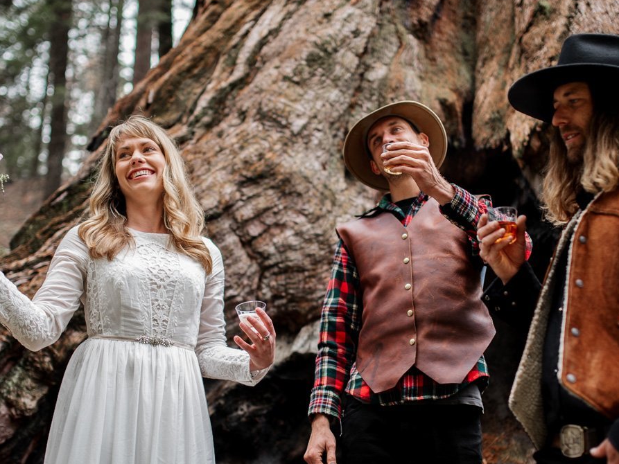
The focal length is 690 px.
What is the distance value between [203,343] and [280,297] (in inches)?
41.5

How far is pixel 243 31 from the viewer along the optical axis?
5332mm

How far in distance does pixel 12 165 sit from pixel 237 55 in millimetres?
15177

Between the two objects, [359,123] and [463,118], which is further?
[463,118]

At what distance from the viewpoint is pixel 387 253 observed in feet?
9.97

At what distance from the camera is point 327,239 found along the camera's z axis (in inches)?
172

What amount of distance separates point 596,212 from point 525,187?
8.28 ft

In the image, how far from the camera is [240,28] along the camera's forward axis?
5410mm

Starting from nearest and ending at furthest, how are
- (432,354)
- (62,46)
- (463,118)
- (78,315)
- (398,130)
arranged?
1. (432,354)
2. (398,130)
3. (78,315)
4. (463,118)
5. (62,46)

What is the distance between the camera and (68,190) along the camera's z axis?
4899mm

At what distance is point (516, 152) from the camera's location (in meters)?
4.28

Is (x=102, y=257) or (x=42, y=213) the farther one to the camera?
(x=42, y=213)

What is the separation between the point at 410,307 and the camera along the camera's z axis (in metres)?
2.85

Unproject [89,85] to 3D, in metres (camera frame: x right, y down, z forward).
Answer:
(-8.66, -5.75, 27.64)

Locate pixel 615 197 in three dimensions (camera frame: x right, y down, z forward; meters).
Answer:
(0.94, -0.11, 2.07)

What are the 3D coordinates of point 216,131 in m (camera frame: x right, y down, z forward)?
(-0.63, -0.68, 4.73)

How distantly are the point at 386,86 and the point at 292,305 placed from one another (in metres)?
1.80

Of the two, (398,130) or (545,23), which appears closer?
(398,130)

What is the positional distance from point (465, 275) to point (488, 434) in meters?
1.75

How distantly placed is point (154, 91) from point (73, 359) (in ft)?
9.26

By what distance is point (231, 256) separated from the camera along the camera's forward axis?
4.34 meters

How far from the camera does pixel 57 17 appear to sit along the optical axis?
43.5 ft

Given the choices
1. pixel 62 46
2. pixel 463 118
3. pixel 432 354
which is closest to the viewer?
pixel 432 354
